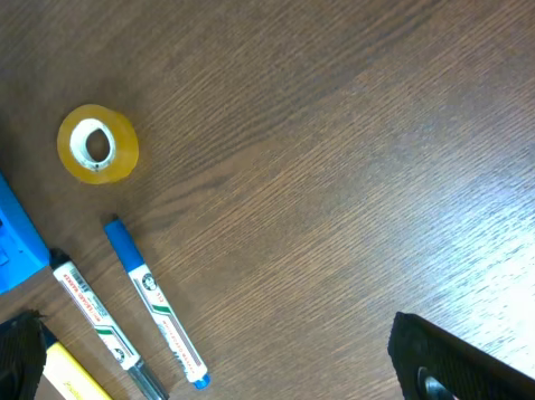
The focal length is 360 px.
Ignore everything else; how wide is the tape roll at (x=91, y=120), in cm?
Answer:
5.7 centimeters
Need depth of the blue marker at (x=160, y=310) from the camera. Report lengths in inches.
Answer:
10.4 inches
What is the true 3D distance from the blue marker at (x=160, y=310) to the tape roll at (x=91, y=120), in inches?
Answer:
5.7 inches
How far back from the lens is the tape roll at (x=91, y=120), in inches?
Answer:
10.1 inches
